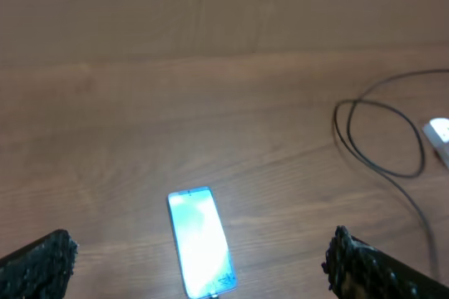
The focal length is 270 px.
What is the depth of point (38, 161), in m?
0.451
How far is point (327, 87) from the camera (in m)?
0.628
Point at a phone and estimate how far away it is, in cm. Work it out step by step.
Position in the image: (205, 260)
Endpoints: (177, 248), (225, 237)
Apparent size = √((225 - 177)² + (248 - 237)²) = 49 px
True size ≈ 7.7 cm
Distance = focal length × true size / apparent size = 270 × 7.7 / 49 = 42.4 cm
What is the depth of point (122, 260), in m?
0.399
